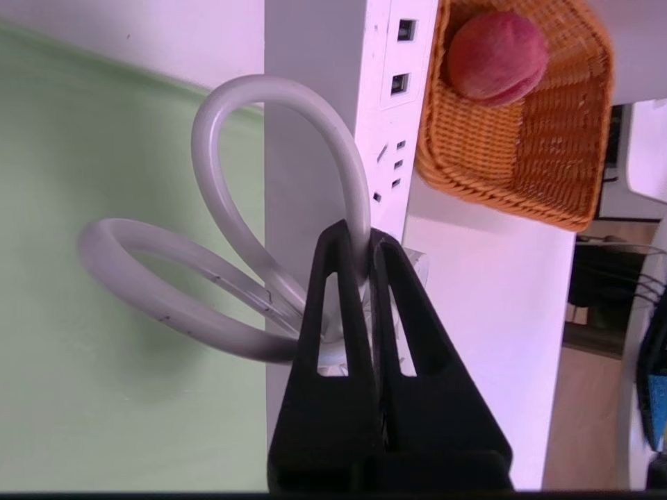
the pinkish-red peach at <497, 57>–the spot at pixel <456, 20> distance:
6.8 centimeters
the spot at pixel <131, 35>–the spot at pixel <119, 440> distance:
22.2 centimeters
the spot at pixel <120, 170>–the spot at pixel <9, 362> distance:
10.9 centimeters
the spot at pixel <434, 173>–the spot at pixel <30, 27> distance:
23.3 centimeters
closer one (the spot at pixel <9, 362>, the pinkish-red peach at <497, 57>):
the spot at pixel <9, 362>
